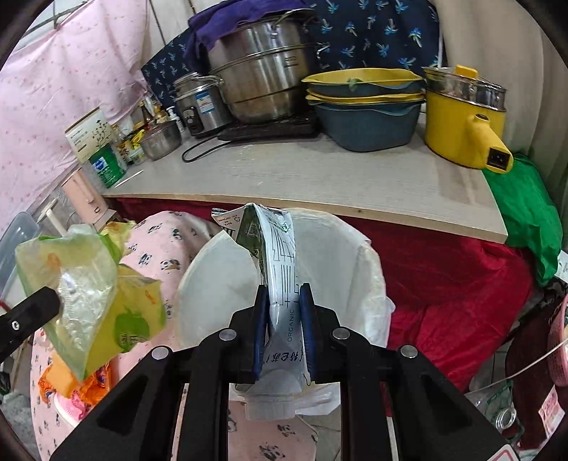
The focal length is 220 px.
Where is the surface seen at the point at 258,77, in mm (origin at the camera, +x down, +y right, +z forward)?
(-343, -58, 411)

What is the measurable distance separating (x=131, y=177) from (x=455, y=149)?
3.376 ft

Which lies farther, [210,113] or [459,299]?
[210,113]

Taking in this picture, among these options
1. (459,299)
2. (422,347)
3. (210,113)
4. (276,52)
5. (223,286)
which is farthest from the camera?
(210,113)

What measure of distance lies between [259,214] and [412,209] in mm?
213

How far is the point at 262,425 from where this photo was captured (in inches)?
7.61

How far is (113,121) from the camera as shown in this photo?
0.85 m

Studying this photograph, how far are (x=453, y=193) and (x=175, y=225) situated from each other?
0.50 meters

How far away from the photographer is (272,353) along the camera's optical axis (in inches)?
3.73

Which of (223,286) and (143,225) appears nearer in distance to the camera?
(223,286)

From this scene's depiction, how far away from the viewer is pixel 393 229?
0.877 ft

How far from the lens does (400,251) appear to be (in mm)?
416

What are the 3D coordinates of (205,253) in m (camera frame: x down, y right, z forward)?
(0.033, -0.112, 0.303)

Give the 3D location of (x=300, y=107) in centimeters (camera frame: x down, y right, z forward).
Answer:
(-30.1, 4.0, 48.5)

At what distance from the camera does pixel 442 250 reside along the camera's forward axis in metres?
0.35

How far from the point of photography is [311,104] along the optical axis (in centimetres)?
36.8

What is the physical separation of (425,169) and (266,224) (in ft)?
1.03

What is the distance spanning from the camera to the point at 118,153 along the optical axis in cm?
81.2

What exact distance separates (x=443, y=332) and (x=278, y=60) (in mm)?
820

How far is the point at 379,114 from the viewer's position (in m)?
0.30

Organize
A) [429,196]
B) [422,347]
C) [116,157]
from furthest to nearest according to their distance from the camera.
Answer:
[116,157]
[422,347]
[429,196]

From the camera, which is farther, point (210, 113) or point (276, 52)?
point (210, 113)

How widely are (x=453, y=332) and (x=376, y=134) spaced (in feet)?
1.85
